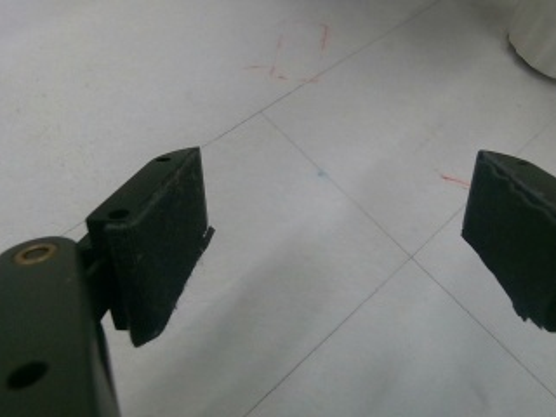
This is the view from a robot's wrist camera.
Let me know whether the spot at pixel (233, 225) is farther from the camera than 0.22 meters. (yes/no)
no
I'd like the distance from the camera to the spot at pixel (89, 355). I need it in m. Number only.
0.055
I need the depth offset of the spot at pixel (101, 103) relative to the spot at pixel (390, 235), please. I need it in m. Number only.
0.032
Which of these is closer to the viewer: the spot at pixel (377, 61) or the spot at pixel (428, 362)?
spot at pixel (428, 362)
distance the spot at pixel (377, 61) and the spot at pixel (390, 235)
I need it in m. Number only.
0.095
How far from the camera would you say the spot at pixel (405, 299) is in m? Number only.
0.131
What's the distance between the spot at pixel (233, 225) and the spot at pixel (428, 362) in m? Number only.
0.084
